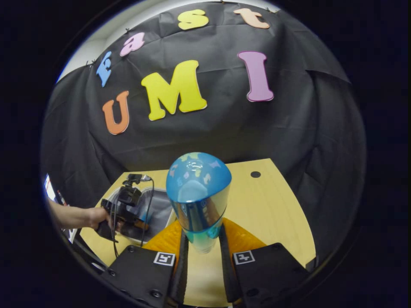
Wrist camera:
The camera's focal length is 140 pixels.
Quick check: how far is the bottle @ (198, 201) from the table @ (271, 205)? Round it. Tell me briefly.

Straight line: 50 cm.

The bottle @ (198, 201) is how far from the camera? Round it. Tell me briefly.

Its depth is about 6 cm.

Work out how far the table @ (271, 205) is from the camera's viewpoint. Round it. Tell me briefly.

The table @ (271, 205) sits about 44 cm away.

What depth would a depth sensor at the camera report for the point at (256, 130)? Round it. Tell me briefly.

Maybe 70 cm.

Of the point at (248, 123) and the point at (180, 255), which one is farther from the camera? Tell me briefly.

The point at (248, 123) is more distant.

What's the z-distance of the point at (159, 152) from the camera? Round it. Tell me briefly.

Approximately 85 cm.

